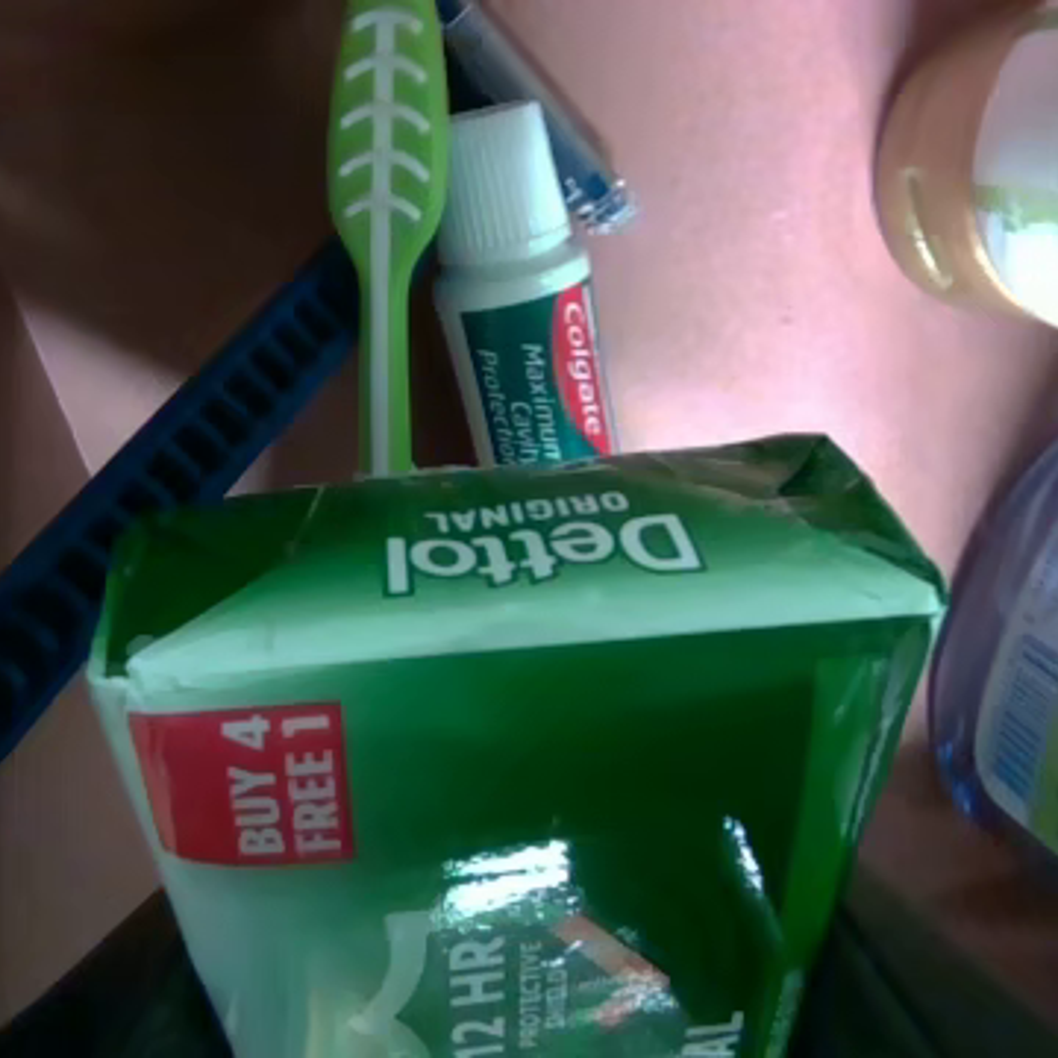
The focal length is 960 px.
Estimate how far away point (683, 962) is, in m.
0.068
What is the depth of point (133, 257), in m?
0.138
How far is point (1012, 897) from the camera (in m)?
0.193
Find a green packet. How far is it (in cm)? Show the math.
Position in the image: (504, 695)
Edges: (114, 760), (893, 743)
Span in pixels = √((893 - 114)² + (760 - 743)²) = 779 px
True span ≈ 4.8 cm
Distance from the camera = focal length · true span / span in pixels = 960 · 4.8 / 779 = 5.9 cm
